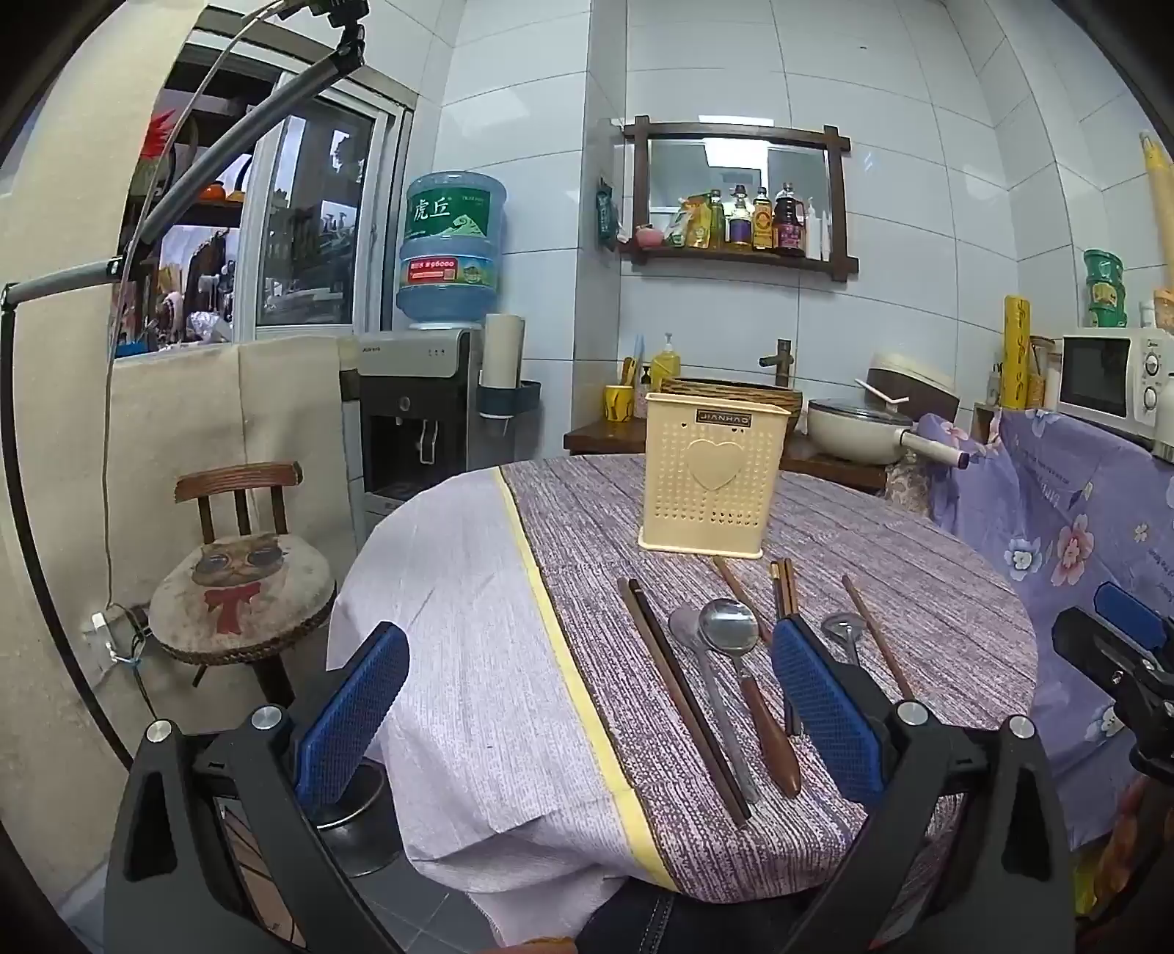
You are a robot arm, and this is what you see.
estimated 3D distance, the plain steel spoon located at 718,708 to the wooden chair located at 243,580 = 62.8 cm.
width of the cream perforated utensil holder = 13.0 cm.
depth order the plain steel spoon located at 718,708 vs the cream perforated utensil holder - farther = The cream perforated utensil holder.
camera range to the wooden-handled spoon located at 735,650 = 28.6 cm.
the single chopstick z-depth = 29.7 cm.
